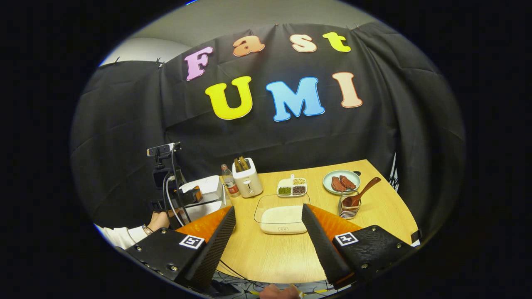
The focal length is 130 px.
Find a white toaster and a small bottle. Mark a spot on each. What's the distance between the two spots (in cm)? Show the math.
White toaster: pixel (246, 177), depth ≈ 63.6 cm
Small bottle: pixel (226, 172), depth ≈ 65.7 cm
Gap across the image ≈ 11.2 cm
Depth gap = 65.7 − 63.6 = 2.1 cm
Straight-line distance = √(gap across the image² + depth gap²) = √(11.2² + 2.1²) = 11.4 cm
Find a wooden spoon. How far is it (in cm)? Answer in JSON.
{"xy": [350, 202], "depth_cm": 38.7}
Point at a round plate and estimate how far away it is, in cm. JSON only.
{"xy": [350, 175], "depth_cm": 62.8}
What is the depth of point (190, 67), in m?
0.687
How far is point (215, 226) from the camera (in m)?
0.097
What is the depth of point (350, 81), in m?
0.677
